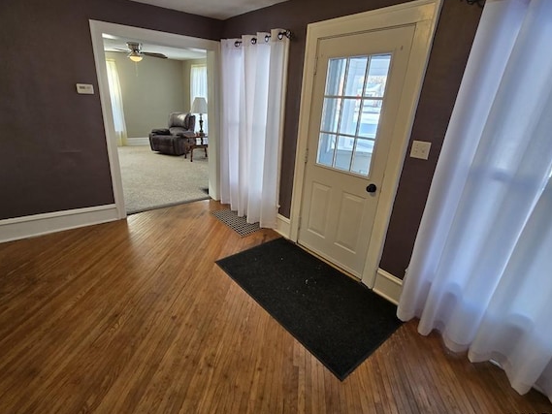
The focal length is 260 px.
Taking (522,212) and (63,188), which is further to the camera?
(63,188)

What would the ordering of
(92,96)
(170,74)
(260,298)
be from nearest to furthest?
1. (260,298)
2. (92,96)
3. (170,74)

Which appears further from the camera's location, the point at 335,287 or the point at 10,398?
the point at 335,287

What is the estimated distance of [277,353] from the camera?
64.5 inches

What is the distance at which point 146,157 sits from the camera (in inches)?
236

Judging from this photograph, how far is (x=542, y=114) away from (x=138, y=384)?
241 cm

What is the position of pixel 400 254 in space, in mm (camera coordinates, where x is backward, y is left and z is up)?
(-2053, -944, -360)

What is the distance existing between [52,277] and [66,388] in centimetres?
112

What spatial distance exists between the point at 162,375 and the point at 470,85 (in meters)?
2.29

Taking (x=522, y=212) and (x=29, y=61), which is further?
(x=29, y=61)

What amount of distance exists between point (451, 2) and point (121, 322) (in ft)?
9.31

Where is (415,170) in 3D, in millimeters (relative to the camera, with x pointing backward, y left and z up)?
(-1849, -963, 260)

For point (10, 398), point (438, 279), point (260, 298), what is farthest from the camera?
point (260, 298)

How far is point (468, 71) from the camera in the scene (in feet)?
4.61

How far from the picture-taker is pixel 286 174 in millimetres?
2825

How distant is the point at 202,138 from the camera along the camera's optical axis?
626 cm

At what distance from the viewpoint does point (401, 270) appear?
207 centimetres

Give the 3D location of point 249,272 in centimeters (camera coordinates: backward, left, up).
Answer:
(-235, 24, -59)

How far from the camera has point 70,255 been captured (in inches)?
93.2

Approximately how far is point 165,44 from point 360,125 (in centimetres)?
241

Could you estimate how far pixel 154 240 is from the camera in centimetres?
271

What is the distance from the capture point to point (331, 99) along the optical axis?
2.22 m

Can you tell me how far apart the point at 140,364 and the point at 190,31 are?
3.31m
